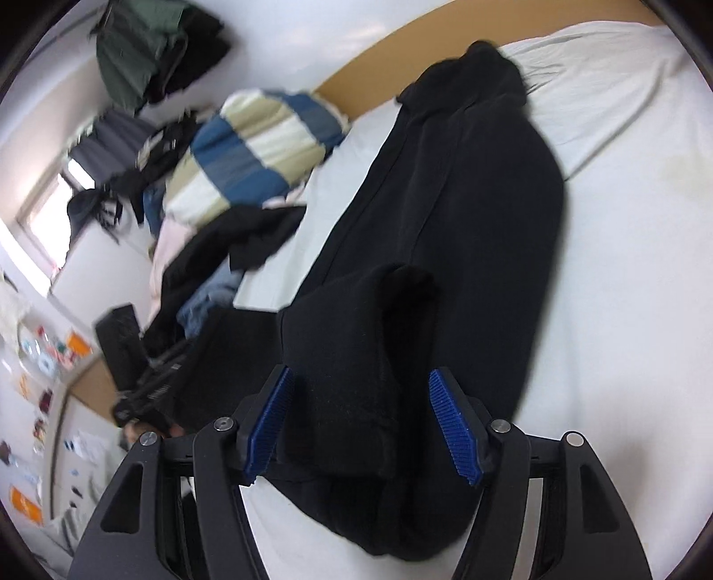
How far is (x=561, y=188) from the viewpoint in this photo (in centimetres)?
15.0

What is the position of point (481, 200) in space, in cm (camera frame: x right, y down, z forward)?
(9.5, -7.9, 19.2)

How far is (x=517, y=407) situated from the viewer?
0.117 meters

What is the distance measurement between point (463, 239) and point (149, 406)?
0.309 meters

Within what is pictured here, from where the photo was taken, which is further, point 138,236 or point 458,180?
point 138,236

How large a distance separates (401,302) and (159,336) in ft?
2.029

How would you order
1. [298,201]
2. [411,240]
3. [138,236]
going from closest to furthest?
[411,240]
[298,201]
[138,236]

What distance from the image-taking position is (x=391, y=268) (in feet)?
0.512

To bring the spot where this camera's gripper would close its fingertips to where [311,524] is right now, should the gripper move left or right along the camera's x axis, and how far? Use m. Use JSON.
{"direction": "left", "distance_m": 0.036}

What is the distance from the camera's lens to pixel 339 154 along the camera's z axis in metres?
0.702

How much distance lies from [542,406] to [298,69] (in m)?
1.260

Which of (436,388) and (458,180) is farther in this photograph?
(458,180)

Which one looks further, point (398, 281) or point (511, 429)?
point (398, 281)

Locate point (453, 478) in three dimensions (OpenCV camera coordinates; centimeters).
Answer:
(4.6, 8.7, 10.9)

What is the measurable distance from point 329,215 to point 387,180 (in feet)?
0.477

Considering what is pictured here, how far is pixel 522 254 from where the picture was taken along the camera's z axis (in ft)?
0.488

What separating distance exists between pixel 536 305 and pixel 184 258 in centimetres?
64.0

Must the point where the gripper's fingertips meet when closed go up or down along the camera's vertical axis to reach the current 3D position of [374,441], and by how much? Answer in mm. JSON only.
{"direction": "down", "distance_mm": 25}

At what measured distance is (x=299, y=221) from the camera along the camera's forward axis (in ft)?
1.682

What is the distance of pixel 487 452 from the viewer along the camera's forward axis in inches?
2.55

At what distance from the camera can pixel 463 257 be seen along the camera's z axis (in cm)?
17.9

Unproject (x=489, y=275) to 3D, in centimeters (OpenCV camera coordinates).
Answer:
(8.0, -1.6, 15.7)

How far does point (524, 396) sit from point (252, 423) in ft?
0.422

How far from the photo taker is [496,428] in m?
0.071

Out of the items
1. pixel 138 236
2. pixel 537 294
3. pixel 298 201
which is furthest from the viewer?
pixel 138 236

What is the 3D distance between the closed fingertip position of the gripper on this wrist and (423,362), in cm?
4.7

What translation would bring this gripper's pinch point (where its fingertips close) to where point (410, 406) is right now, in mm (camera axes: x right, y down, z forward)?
(28, 24, 19)
